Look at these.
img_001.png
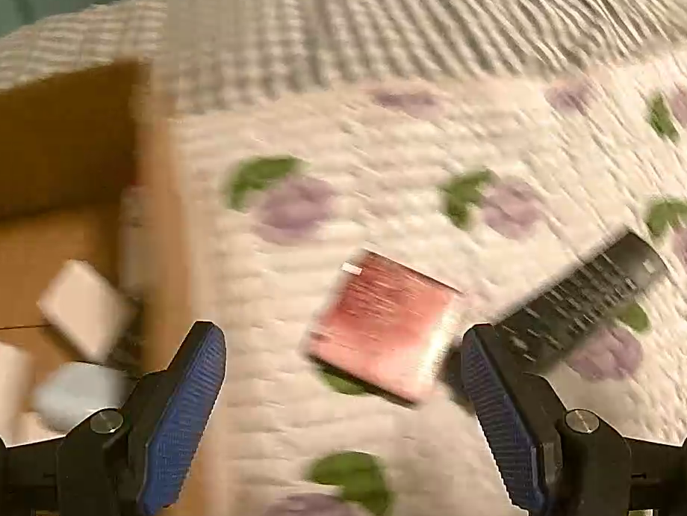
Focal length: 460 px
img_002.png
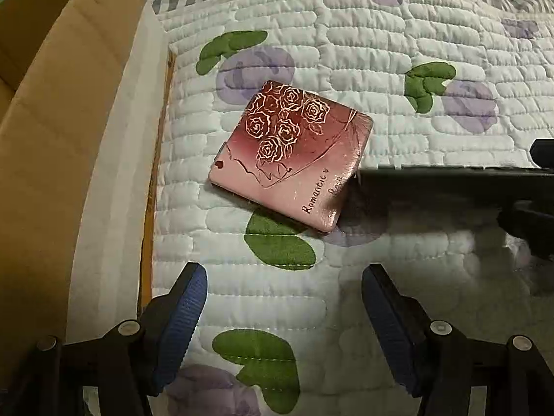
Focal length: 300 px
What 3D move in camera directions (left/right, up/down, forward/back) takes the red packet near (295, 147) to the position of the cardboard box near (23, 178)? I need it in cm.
Left by 8.5 centimetres, then down by 1.7 centimetres, then back by 7.2 centimetres

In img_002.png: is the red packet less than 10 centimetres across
Yes

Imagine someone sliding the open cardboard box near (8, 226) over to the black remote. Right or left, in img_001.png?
Right

